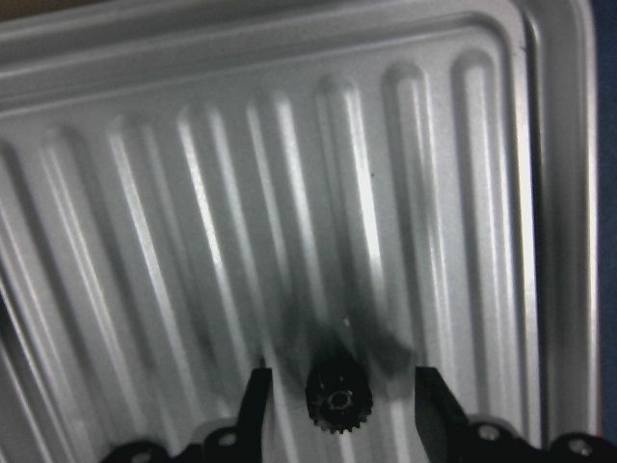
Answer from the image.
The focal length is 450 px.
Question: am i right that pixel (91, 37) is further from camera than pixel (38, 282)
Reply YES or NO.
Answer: NO

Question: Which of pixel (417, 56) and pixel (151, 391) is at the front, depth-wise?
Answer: pixel (417, 56)

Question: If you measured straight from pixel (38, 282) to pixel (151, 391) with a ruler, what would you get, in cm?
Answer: 5.2 cm

